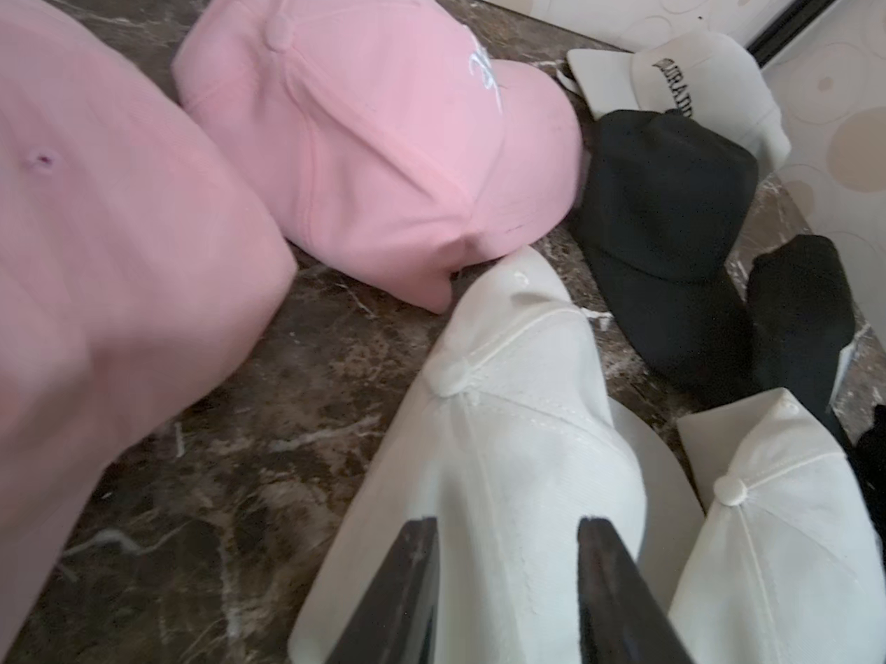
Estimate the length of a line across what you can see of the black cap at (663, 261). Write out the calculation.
Physical size: about 18.5 cm
Edges: (661, 374), (667, 113)
Apparent size = sqrt((667 - 661)^2 + (374 - 113)^2) = 261 px
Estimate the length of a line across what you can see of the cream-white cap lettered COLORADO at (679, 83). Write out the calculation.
Physical size: about 21.0 cm
Edges: (581, 49), (780, 118)
Apparent size = sqrt((780 - 581)^2 + (118 - 49)^2) = 211 px
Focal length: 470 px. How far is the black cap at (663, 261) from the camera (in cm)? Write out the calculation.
Depth = focal length * physical size / apparent size = 470 * 18.5 / 261 = 33.3 cm
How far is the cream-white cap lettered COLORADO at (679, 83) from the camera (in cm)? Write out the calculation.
Depth = focal length * physical size / apparent size = 470 * 21.0 / 211 = 46.8 cm
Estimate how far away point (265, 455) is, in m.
0.19
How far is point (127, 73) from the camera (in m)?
0.16
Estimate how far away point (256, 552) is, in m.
0.18
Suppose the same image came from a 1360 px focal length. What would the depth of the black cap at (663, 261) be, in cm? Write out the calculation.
Depth = focal length * physical size / apparent size = 1360 * 18.5 / 261 = 96.4 cm
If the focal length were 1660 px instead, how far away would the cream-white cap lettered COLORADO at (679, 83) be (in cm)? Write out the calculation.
Depth = focal length * physical size / apparent size = 1660 * 21.0 / 211 = 165.2 cm
